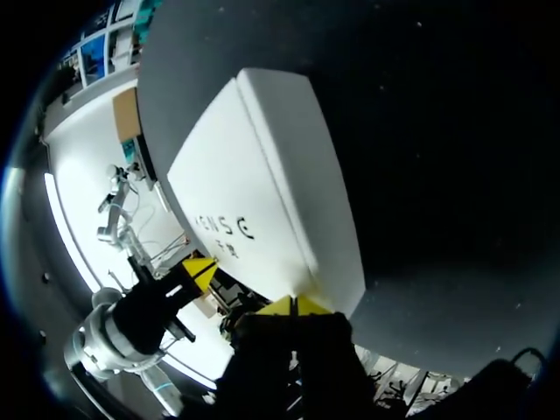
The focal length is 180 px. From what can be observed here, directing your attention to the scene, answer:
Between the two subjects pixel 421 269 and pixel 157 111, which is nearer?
pixel 421 269

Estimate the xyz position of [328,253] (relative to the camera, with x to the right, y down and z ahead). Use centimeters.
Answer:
(1.7, 1.4, 8.5)

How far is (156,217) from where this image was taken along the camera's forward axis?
2426 mm

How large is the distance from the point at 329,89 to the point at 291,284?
0.342ft

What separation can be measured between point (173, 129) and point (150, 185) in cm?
150.9

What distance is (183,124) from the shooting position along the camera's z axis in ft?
0.598

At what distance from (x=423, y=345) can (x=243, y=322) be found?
154 mm

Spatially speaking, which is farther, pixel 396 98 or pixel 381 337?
pixel 381 337

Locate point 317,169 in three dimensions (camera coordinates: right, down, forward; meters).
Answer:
(0.010, -0.023, 0.075)

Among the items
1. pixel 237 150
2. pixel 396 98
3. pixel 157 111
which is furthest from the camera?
pixel 157 111

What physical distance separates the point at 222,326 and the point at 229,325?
0.142 m

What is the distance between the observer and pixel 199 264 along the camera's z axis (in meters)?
0.196

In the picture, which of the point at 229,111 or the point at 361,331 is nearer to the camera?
the point at 229,111

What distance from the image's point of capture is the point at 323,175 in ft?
0.255

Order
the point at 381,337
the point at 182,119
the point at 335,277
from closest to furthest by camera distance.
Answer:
the point at 335,277 → the point at 381,337 → the point at 182,119

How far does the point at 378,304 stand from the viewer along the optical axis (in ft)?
0.390

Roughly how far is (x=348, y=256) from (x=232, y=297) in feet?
12.667

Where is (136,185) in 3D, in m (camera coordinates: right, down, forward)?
(-2.460, -0.608, 2.068)

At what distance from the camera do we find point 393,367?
0.715m

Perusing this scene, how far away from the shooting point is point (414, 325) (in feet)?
0.336

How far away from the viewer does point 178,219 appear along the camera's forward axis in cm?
57.4

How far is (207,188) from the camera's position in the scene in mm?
111

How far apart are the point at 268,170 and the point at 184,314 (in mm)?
3629
